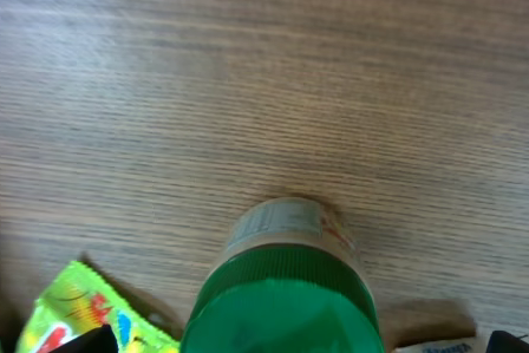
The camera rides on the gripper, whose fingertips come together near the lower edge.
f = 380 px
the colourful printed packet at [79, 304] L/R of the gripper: left
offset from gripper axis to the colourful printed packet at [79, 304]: 0.12 metres left, 0.06 metres down
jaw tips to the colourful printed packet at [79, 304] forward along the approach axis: 0.09 metres
